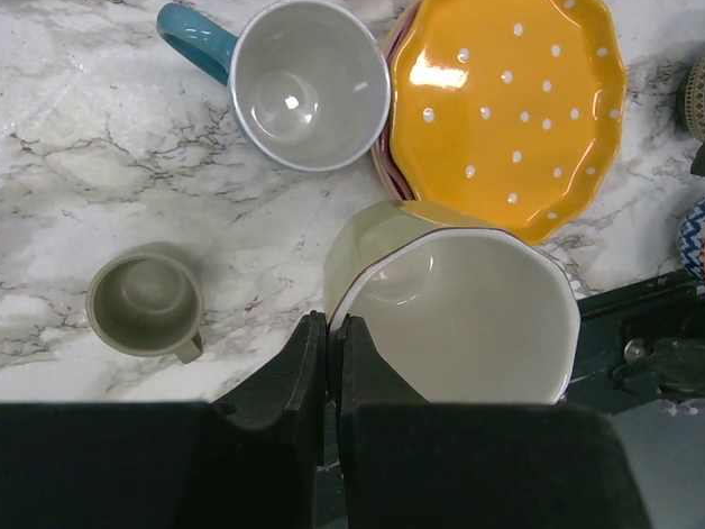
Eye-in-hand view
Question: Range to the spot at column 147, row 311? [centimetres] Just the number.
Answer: 31.0

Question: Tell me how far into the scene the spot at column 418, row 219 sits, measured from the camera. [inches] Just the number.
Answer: 5.9

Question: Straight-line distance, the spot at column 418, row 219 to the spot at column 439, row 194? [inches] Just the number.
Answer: 6.7

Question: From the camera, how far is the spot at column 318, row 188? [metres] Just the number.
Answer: 0.336

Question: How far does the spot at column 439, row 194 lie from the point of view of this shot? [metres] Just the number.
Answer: 0.313

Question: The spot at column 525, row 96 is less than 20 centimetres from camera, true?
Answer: No.

